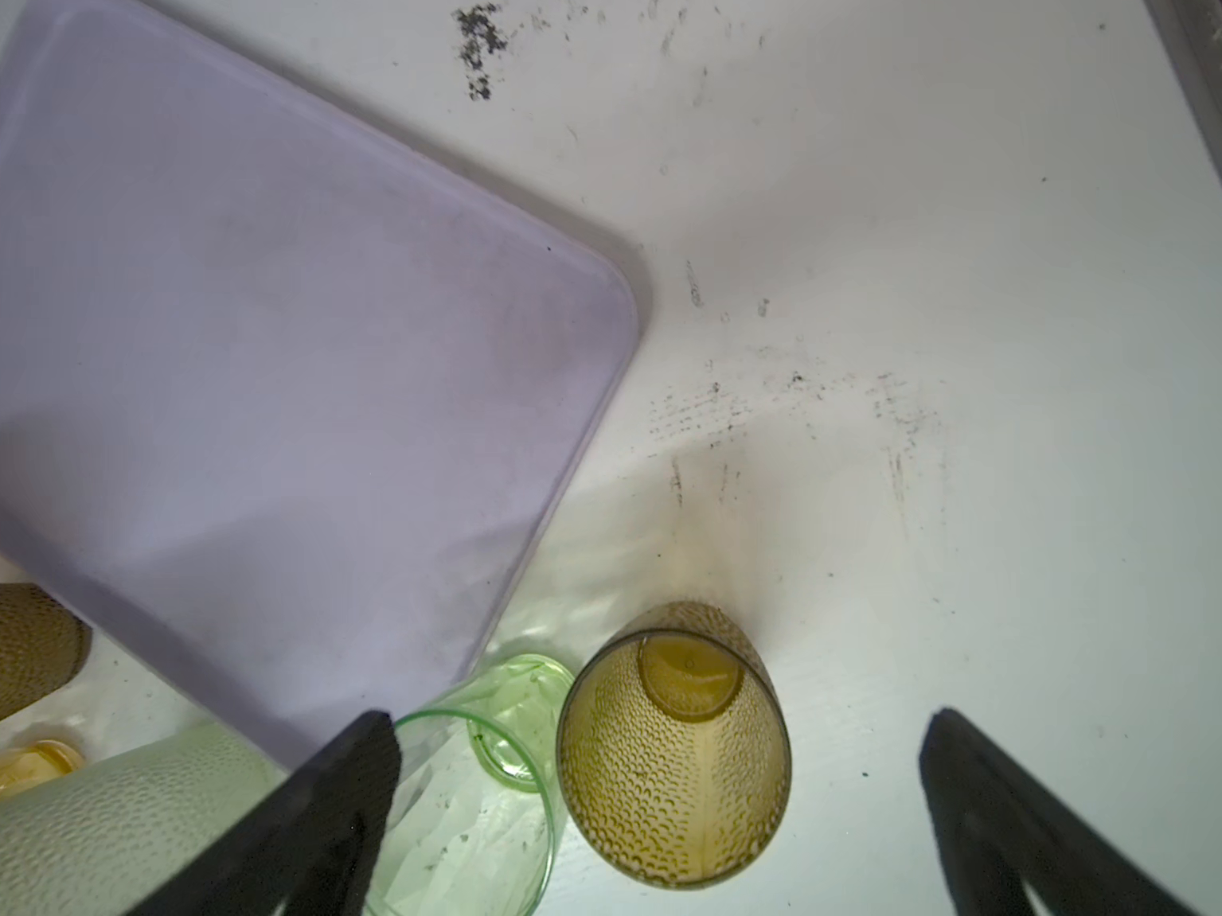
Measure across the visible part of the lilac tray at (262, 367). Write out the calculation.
Actual size ≈ 27.5 cm
Opposite edges: (92, 622), (363, 125)
Size in pixels = sqrt((363 - 92)^2 + (622 - 125)^2) = 566 px
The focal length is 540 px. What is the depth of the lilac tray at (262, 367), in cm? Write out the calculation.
Depth = focal length * actual size / size in pixels = 540 * 27.5 / 566 = 26.2 cm
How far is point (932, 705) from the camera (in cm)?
22.9
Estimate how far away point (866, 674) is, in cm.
23.3
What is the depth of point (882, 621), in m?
0.23
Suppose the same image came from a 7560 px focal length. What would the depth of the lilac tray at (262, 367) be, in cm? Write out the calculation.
Depth = focal length * actual size / size in pixels = 7560 * 27.5 / 566 = 367.3 cm
